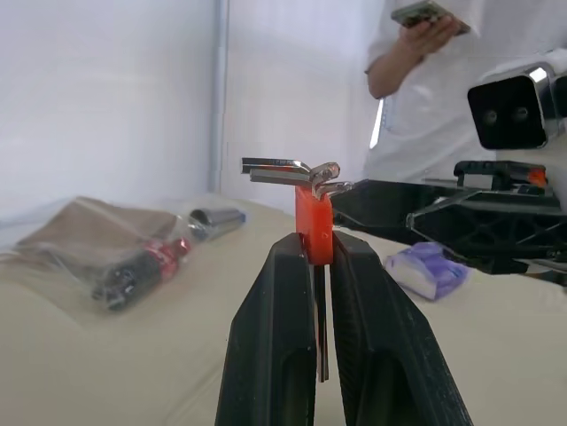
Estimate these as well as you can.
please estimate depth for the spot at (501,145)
around 18.6 centimetres
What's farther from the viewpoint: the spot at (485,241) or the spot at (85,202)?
the spot at (85,202)
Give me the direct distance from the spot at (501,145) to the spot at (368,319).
around 16.8 centimetres
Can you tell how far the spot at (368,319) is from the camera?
around 6.4 centimetres
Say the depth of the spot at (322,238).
around 9.0 centimetres
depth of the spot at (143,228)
around 51.3 centimetres
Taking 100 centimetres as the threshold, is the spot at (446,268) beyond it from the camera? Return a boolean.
false
